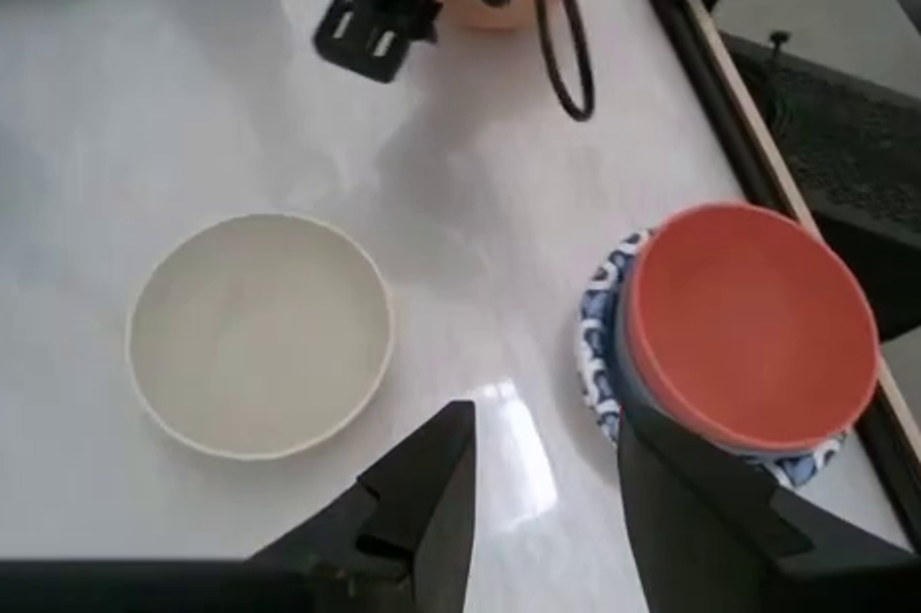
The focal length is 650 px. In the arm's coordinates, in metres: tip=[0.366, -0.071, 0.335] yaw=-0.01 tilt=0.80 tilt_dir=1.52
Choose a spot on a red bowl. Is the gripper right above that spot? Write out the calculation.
Red bowl: pixel (752, 320)
Going straight down, the gripper lands at: (474, 571)
Error right in the picture ≈ 0.177 m
Error up in the picture ≈ 0.151 m
Picture right, in the arm's axes = (cos(yaw), sin(yaw)) = (cos(-0.01), sin(-0.01)) = (1.000, -0.010)
Picture up, in the arm's axes = (-sin(yaw), cos(yaw)) = (0.010, 1.000)
Move = error right × picture right + error up × picture up = 0.177 × (1.000, -0.010) + 0.151 × (0.010, 1.000) = (0.179, 0.149) m
New position = tip + move = (0.366, -0.071) + (0.179, 0.149) = (0.545, 0.078) m
Length of the move = √(0.179² + 0.149²) = 0.233 m
Lined up (within 0.02 m)? 0.233 ≥ 0.02, so no
